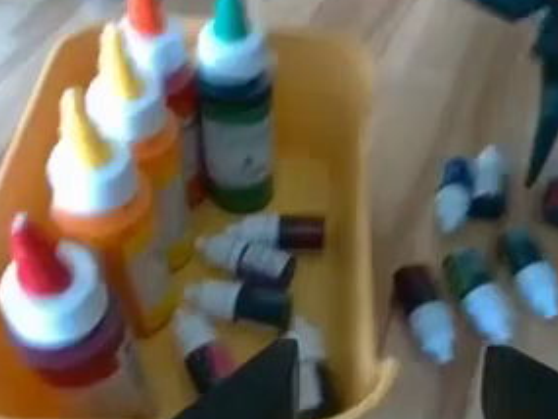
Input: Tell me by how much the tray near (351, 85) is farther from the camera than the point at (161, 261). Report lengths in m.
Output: Approx. 0.044 m.
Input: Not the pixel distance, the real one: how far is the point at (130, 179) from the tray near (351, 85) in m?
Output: Approx. 0.132 m.
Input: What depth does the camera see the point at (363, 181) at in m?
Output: Approx. 0.288 m.
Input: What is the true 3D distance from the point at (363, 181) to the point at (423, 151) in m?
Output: Approx. 0.104 m.
